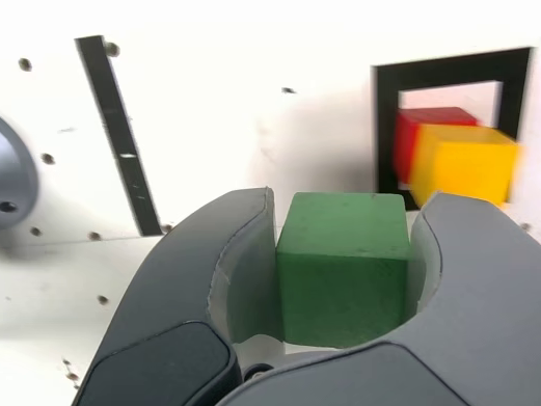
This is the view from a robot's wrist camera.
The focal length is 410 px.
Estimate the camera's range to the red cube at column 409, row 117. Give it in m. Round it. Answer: approx. 0.25 m
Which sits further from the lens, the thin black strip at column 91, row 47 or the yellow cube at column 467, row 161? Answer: the thin black strip
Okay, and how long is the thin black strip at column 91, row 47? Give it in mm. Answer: approx. 148 mm
